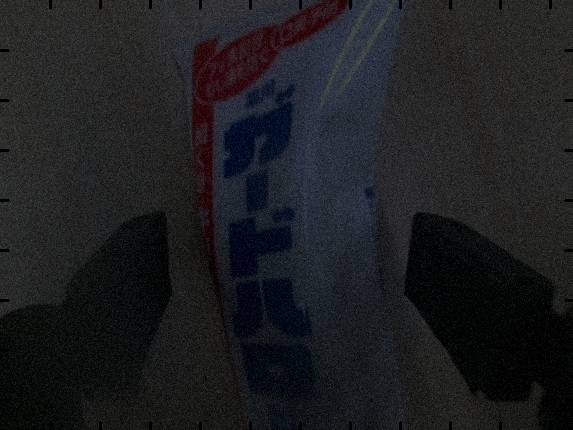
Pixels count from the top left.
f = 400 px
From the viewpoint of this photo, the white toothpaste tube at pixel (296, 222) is 7 centimeters away.
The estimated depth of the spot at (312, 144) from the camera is 7 centimeters.
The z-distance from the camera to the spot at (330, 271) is 8 centimeters.
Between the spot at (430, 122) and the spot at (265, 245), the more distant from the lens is the spot at (430, 122).
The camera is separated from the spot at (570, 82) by 12 centimeters.
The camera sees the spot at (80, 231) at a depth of 11 centimeters.
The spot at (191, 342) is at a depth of 12 centimeters.
